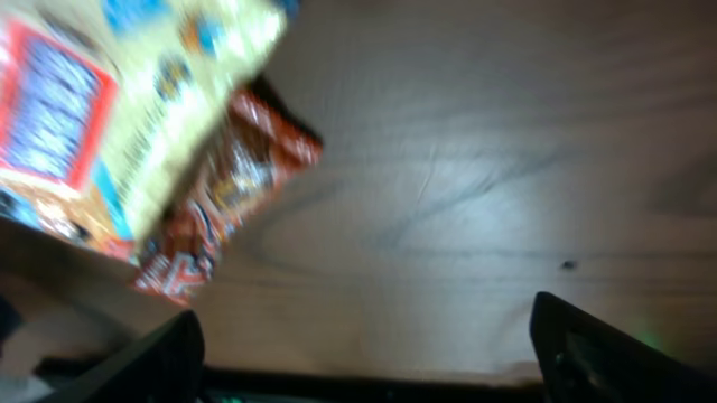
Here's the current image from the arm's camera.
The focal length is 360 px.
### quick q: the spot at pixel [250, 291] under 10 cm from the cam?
no

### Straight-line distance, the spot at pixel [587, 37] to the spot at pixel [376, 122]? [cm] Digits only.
9.0

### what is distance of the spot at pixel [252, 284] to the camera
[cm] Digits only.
27.9

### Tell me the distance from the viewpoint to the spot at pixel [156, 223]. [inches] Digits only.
8.9

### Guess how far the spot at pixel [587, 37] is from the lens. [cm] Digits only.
13.6

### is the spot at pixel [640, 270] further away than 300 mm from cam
no

